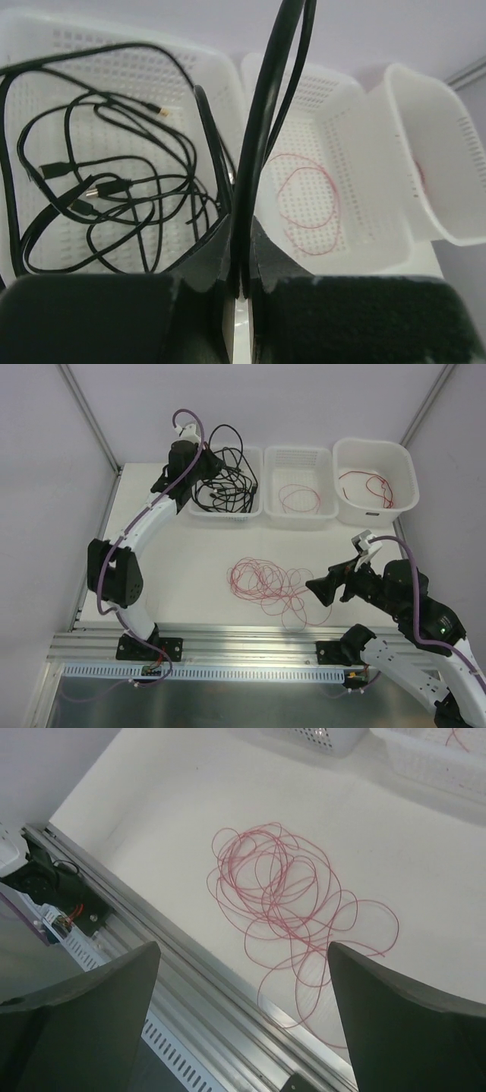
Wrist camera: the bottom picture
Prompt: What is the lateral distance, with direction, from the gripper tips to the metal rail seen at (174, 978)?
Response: 11.6cm to the left

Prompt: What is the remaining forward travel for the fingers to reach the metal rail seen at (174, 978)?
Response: 13.6cm

